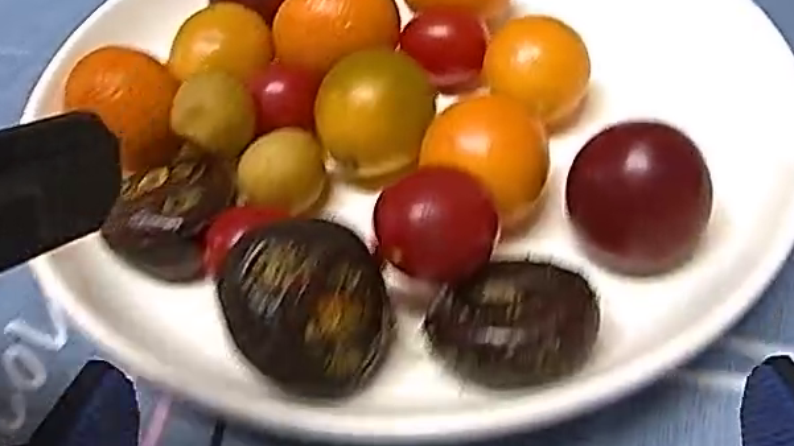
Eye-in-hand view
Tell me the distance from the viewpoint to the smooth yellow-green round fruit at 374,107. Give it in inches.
9.4 inches
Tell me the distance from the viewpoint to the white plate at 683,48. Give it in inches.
11.3 inches
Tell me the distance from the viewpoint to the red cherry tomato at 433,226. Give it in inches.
7.6 inches
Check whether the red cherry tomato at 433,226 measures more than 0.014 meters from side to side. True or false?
True
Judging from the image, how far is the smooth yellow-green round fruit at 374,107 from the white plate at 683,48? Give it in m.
0.120 meters
